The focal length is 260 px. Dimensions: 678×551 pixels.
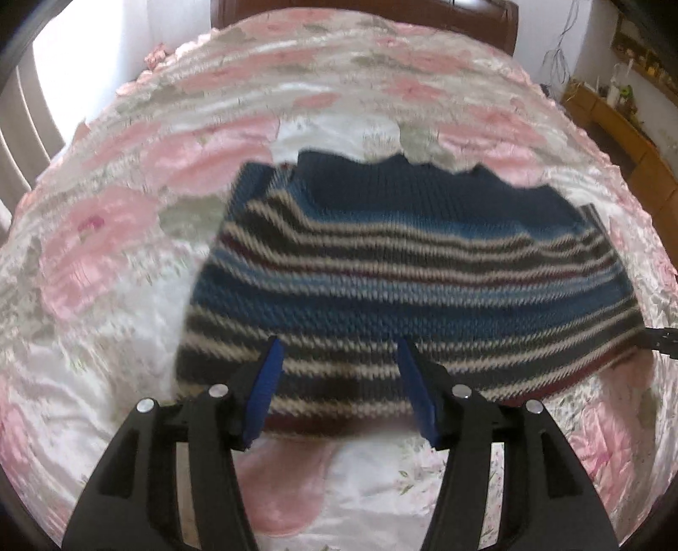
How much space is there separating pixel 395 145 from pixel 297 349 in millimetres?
294

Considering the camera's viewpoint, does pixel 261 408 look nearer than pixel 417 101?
Yes

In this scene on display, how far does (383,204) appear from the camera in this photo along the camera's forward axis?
23.4 cm

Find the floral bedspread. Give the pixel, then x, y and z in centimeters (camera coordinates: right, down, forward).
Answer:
(127, 237), at (-22.0, -4.1, 19.9)

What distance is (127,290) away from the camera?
171 mm

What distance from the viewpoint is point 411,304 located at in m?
0.183

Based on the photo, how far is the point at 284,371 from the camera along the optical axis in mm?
151

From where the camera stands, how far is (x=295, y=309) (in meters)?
0.172

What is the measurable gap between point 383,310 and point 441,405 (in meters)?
0.108

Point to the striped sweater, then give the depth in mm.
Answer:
(403, 271), 197 mm

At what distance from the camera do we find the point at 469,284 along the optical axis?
0.196m

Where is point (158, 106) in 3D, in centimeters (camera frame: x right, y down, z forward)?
(-39.6, -37.2, 36.1)

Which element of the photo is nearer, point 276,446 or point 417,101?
point 276,446

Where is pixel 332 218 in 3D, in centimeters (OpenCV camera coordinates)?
(-0.8, -5.1, 22.0)

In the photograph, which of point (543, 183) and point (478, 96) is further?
point (478, 96)

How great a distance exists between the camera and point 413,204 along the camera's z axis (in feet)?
0.777

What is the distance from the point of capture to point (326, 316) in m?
0.174

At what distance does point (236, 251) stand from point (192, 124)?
0.314 metres

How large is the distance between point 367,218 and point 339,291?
78mm
